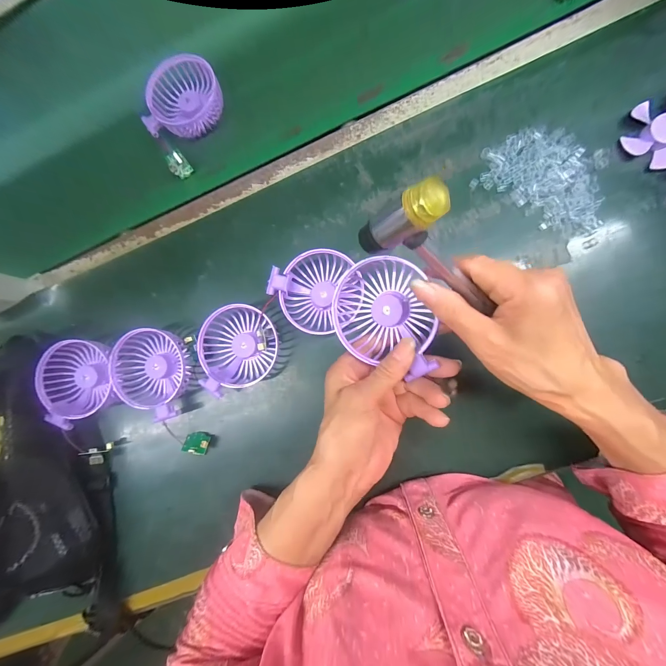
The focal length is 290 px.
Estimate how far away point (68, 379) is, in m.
0.33
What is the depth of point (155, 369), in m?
0.32
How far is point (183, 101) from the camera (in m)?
0.35
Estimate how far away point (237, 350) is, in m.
0.31
